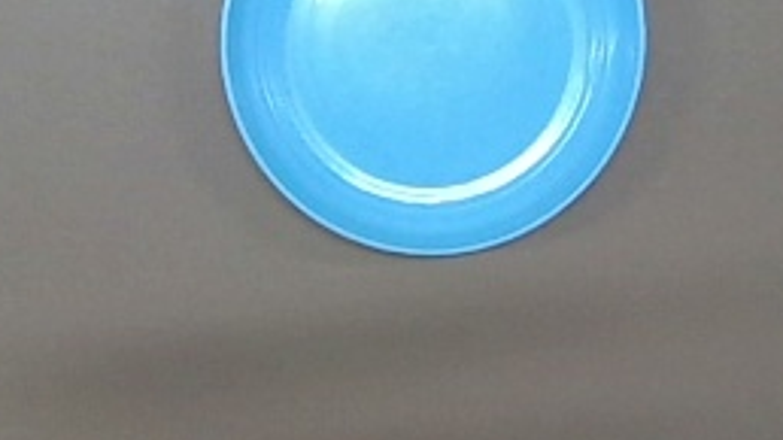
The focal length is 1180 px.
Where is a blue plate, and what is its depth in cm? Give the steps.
Pixel: (435, 19)
Edges: (223, 40), (644, 40)
Size in the image = 644 − 223 = 421 px
Physical size ≈ 19.7 cm
Distance from the camera = focal length × physical size / size in the image = 1180 × 19.7 / 421 = 55.2 cm
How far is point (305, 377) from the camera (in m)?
0.596
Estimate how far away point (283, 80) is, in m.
0.563
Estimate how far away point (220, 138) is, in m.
0.576
